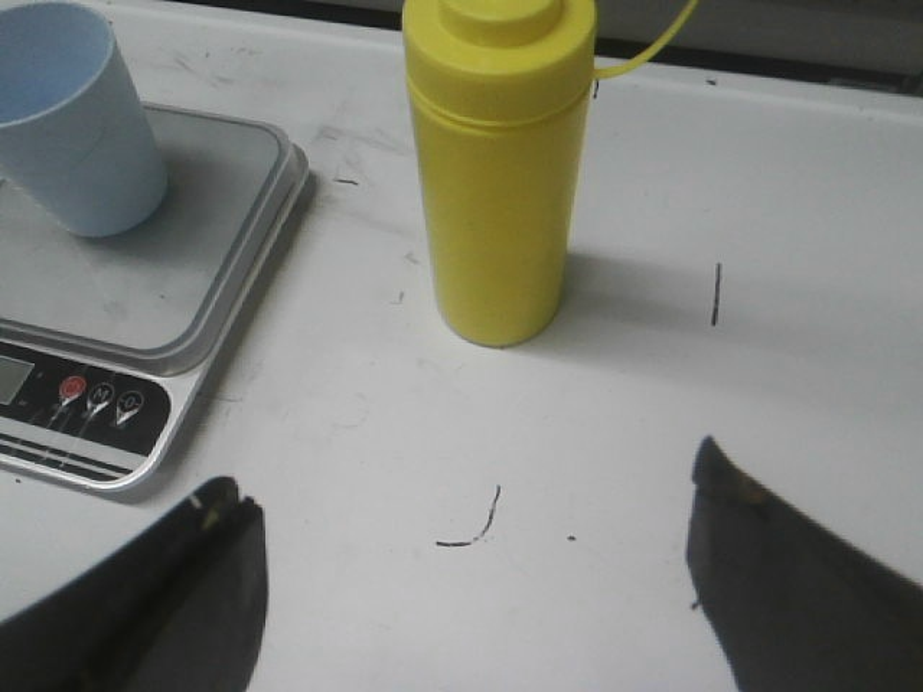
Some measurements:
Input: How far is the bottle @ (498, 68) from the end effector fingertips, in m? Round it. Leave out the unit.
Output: 0.14
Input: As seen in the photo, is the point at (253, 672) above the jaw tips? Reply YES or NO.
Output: NO
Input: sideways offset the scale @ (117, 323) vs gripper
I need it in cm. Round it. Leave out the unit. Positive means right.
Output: -16
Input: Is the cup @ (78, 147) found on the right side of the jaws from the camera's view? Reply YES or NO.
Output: NO
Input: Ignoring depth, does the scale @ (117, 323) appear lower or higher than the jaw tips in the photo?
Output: higher
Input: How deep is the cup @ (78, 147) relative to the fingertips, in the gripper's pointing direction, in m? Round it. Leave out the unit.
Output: 0.19
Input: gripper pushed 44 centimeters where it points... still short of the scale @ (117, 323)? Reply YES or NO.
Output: NO
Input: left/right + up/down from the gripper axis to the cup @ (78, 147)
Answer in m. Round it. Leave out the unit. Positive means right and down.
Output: -0.16, -0.04
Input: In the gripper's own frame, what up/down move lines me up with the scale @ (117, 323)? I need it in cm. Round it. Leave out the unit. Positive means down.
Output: 4
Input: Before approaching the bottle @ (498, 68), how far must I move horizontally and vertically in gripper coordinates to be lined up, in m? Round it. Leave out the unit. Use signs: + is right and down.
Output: 0.01, -0.07
